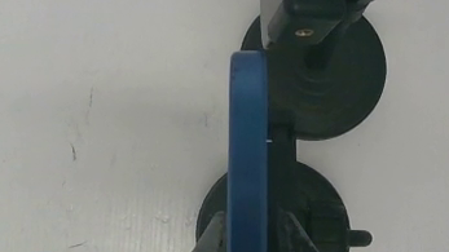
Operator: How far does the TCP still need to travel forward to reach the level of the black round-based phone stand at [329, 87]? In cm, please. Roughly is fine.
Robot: 20 centimetres.
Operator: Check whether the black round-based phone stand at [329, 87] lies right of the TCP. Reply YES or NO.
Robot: YES.
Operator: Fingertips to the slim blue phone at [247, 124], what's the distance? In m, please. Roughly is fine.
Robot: 0.05 metres.
